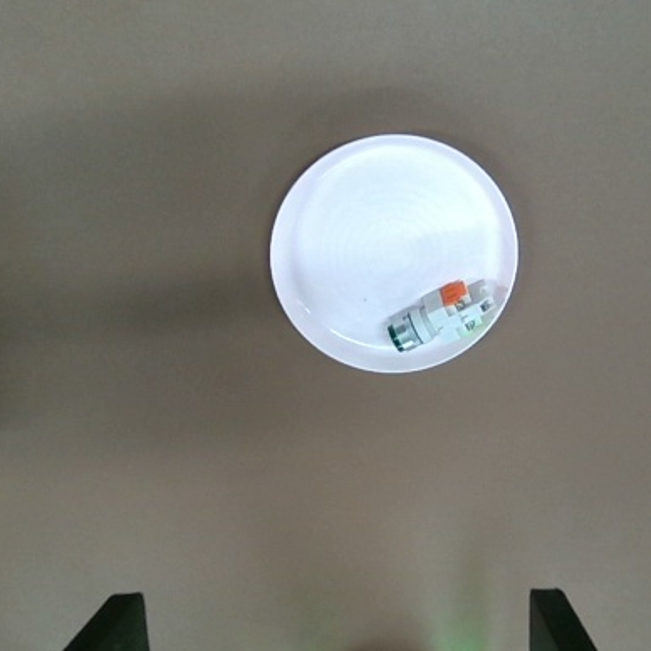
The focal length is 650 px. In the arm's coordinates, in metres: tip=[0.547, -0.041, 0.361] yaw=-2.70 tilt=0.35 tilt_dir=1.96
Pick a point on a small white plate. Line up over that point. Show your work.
Small white plate: pixel (395, 217)
Going straight down, the gripper lands at: (370, 226)
Error right in the image ≈ 0.019 m
Error up in the image ≈ 0.008 m
Image right, in the arm's axes = (cos(yaw), sin(yaw)) = (cos(-2.70), sin(-2.70)) = (-0.904, -0.427)
Image up, in the arm's axes = (-sin(yaw), cos(yaw)) = (0.427, -0.904)
Move = error right × image right + error up × image up = 0.019 × (-0.904, -0.427) + 0.008 × (0.427, -0.904) = (-0.014, -0.015) m
Target = tip + move = (0.547, -0.041) + (-0.014, -0.015) = (0.533, -0.056) m
Distance to move = √((-0.014)² + (-0.015)²) = 0.021 m
Already lined up (within 0.02 m)? 0.021 ≥ 0.02, so no
